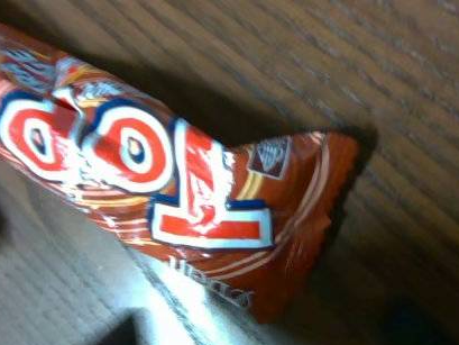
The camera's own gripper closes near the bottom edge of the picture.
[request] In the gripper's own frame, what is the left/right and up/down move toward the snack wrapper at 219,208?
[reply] 0.3 in left, then 1.3 in up.
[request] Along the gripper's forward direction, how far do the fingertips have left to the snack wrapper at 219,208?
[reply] 0.3 in.
